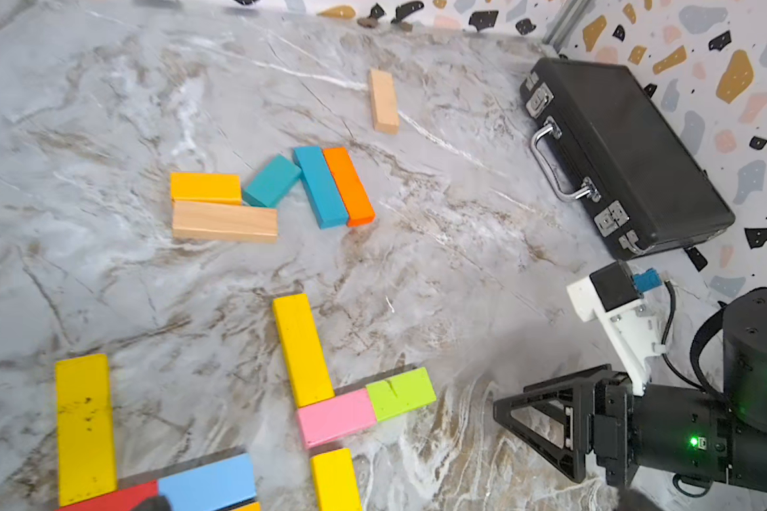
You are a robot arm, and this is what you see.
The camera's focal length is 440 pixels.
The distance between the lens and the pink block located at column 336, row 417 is 35.2 centimetres.
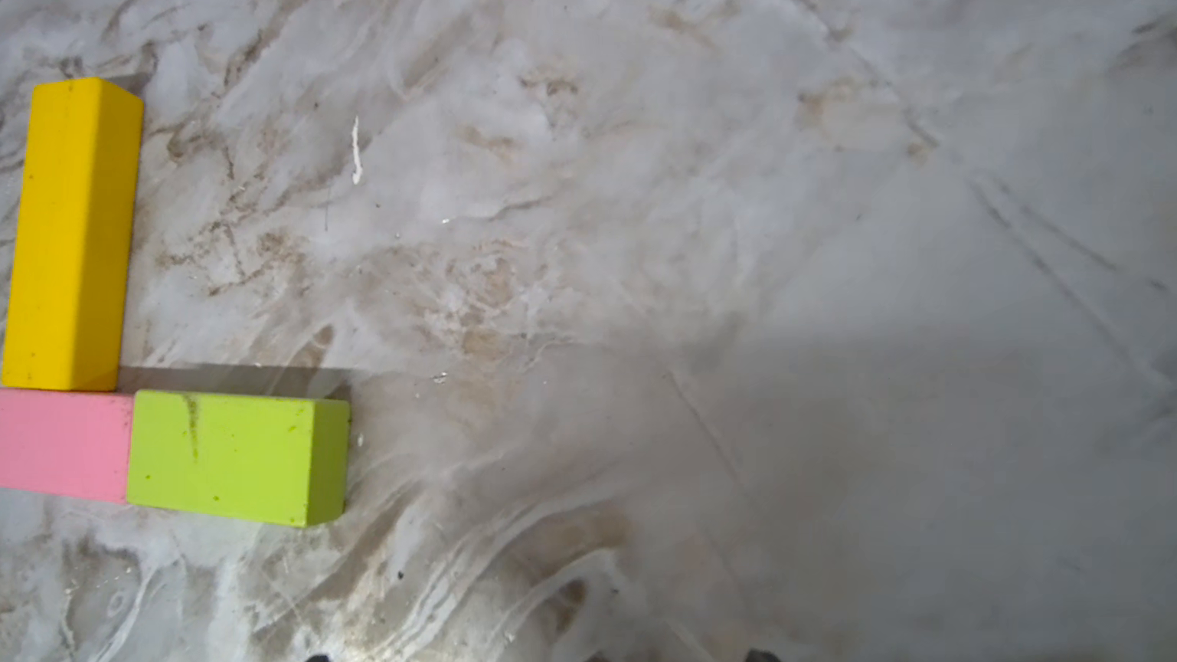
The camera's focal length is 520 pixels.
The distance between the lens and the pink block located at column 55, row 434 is 15.1 centimetres.
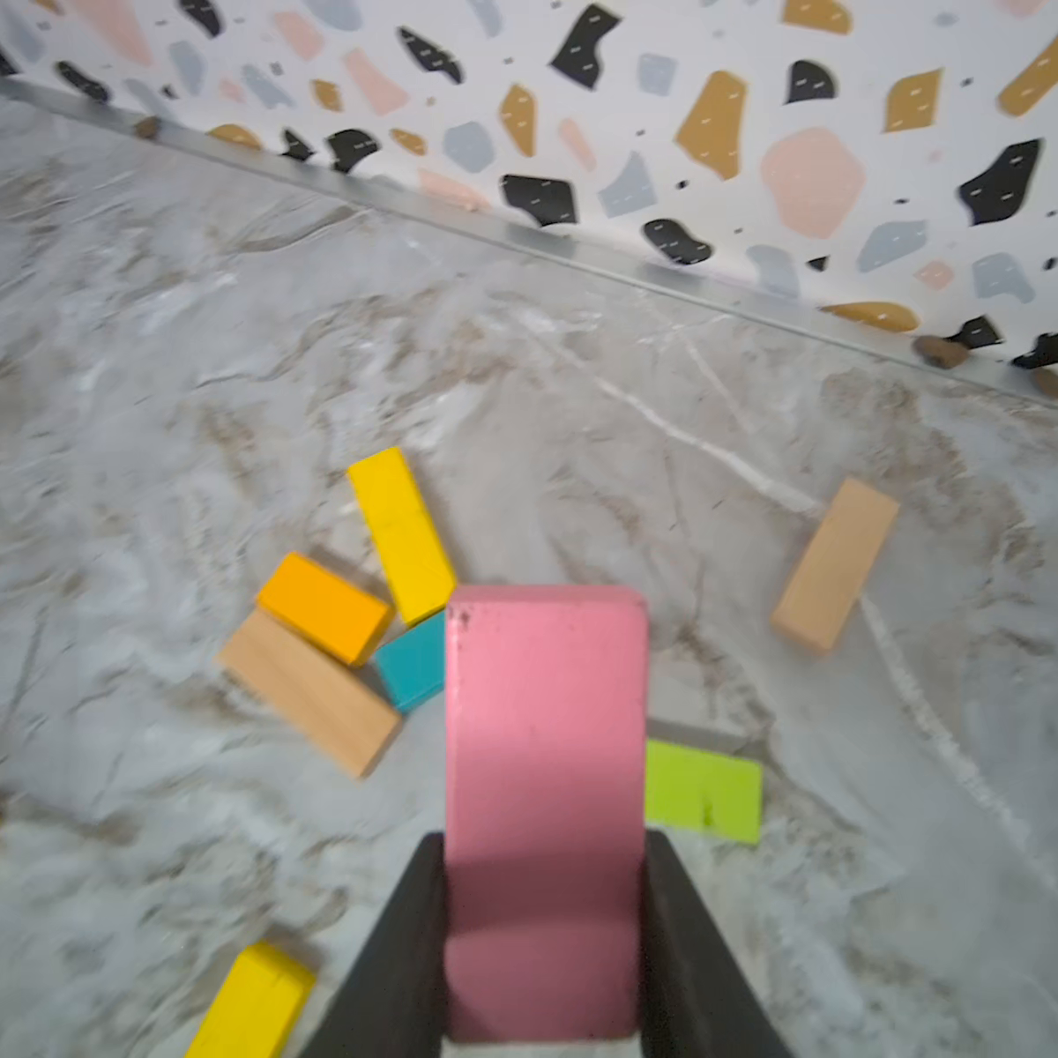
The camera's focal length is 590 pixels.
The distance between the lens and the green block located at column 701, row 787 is 25.3 centimetres.
